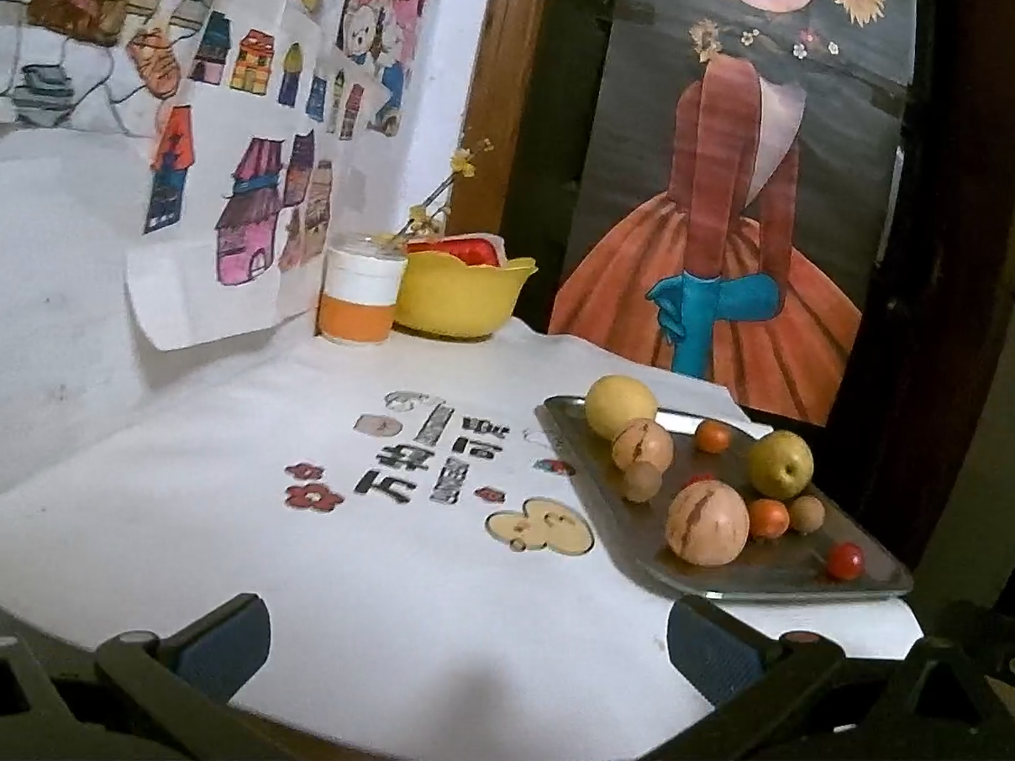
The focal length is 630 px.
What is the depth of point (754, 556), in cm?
35.2
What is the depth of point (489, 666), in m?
0.23
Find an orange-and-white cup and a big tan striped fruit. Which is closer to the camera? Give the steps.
Orange-and-white cup: pixel (362, 277), depth ≈ 59.8 cm
Big tan striped fruit: pixel (707, 516), depth ≈ 31.8 cm
Comparison: 31.8 < 59.8
Closer to the camera: big tan striped fruit
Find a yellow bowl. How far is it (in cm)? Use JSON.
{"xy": [446, 296], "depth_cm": 67.4}
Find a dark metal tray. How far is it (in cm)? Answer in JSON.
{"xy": [787, 569], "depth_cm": 33.8}
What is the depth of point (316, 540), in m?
0.28
